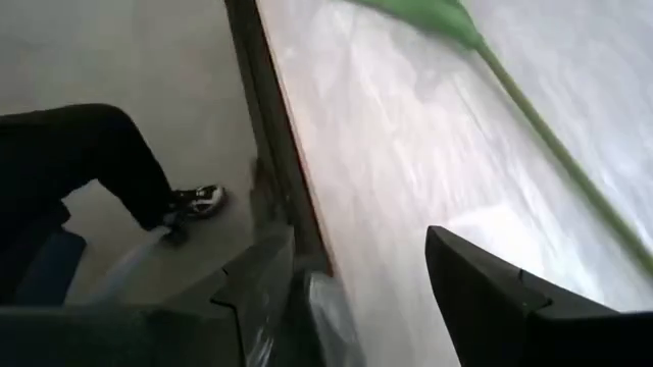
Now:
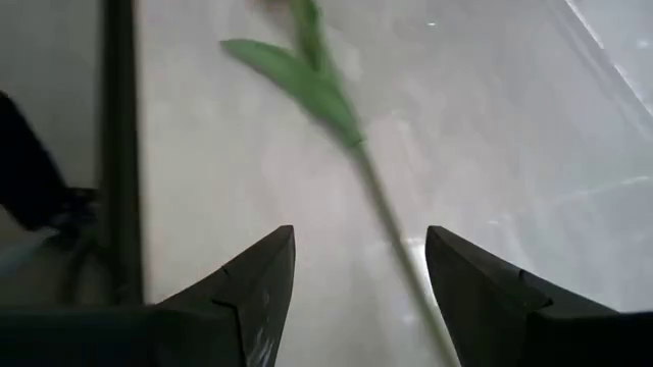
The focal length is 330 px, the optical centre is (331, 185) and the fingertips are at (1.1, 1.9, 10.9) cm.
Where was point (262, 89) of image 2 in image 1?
[373, 21]
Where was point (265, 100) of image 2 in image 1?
[378, 29]
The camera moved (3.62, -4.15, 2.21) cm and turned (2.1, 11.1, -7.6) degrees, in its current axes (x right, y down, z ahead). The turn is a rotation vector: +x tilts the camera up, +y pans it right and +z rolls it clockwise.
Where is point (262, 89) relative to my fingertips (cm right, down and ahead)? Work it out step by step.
In image 1: (373, 21)
Lens distortion: small
With the camera's turn undone = (373, 21) rotated by (-2.1, -11.1, 7.6) degrees = (329, 40)
Shift in x = 329 − 262 = 67 px
Pixels from centre = 329 − 331 = -2 px
Depth = (focal length × move right − pixels from centre × move ahead) / shift = (330 × 3.62 − (-2) × 2.21) / 67 = (1194.6 − (-4.42)) / 67 = 1199.02 / 67 = 17.9 cm
Right of the camera = (x − centre x) × depth / focal length = (262 − 331) × 17.9 / 330 = -3.7 cm
Down from the camera = (y − centre y) × depth / focal length = (89 − 185) × 17.9 / 330 = -5.2 cm
From the fingertips = (right, down, depth) − fingertips = (-3.7, -5.2, 17.9) − (1.1, 1.9, 10.9) = (-4.8, -7.1, 7.0) cm
If I closed now, would that point be between the fingertips? no
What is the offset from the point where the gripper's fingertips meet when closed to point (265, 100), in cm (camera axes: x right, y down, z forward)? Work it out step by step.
In image 1: (378, 29)
Lens distortion: small
With the camera's turn undone = (378, 29) rotated by (-2.1, -11.1, 7.6) degrees = (332, 49)
Shift in x = 332 − 265 = 67 px
Pixels from centre = 332 − 331 = 1 px
Depth = (focal length × move right − pixels from centre × move ahead) / shift = (330 × 3.62 − 1 × 2.21) / 67 = (1194.6 − 2.21) / 67 = 1192.39 / 67 = 17.8 cm
Right of the camera = (x − centre x) × depth / focal length = (265 − 331) × 17.8 / 330 = -3.6 cm
Down from the camera = (y − centre y) × depth / focal length = (100 − 185) × 17.8 / 330 = -4.6 cm
From the fingertips = (right, down, depth) − fingertips = (-3.6, -4.6, 17.8) − (1.1, 1.9, 10.9) = (-4.7, -6.5, 6.9) cm
If I closed now, would that point be between the fingertips? no
